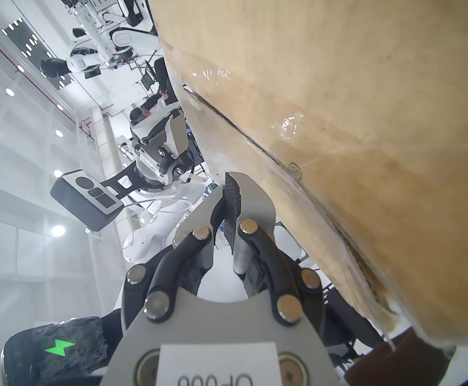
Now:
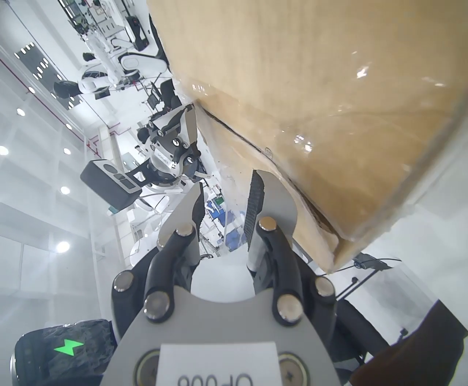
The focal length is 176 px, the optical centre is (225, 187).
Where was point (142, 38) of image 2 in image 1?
[136, 12]
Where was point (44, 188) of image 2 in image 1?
[36, 171]
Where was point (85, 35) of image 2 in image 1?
[73, 8]
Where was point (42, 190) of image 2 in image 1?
[35, 173]
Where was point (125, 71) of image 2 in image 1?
[116, 48]
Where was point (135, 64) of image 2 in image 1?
[128, 40]
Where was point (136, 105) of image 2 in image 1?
[129, 85]
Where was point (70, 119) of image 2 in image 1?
[61, 99]
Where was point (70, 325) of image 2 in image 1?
[60, 324]
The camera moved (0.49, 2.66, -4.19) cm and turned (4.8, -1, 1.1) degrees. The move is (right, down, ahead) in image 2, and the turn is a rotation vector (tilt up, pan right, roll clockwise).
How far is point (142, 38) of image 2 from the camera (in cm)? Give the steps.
Same point in image 1: (136, 12)
Lens distortion: too large to triangulate
Depth ≈ 351.3 cm
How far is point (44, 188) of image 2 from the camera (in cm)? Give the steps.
Same point in image 1: (36, 171)
Lens distortion: too large to triangulate
Depth ≈ 369.3 cm
